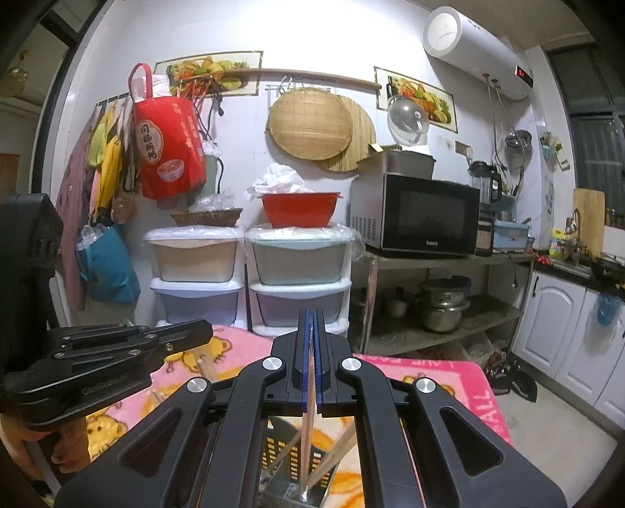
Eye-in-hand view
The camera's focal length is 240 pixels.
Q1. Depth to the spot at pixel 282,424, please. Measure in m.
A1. Estimated at 0.214 metres.

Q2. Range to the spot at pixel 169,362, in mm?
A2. 493 millimetres from the camera.

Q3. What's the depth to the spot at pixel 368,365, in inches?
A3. Somewhere near 3.1 inches.

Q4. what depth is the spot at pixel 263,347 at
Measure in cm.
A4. Maybe 61.8 centimetres.

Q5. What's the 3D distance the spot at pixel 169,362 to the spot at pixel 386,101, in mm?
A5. My estimate is 1442 millimetres.

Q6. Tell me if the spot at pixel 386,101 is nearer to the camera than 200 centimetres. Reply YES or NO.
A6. YES

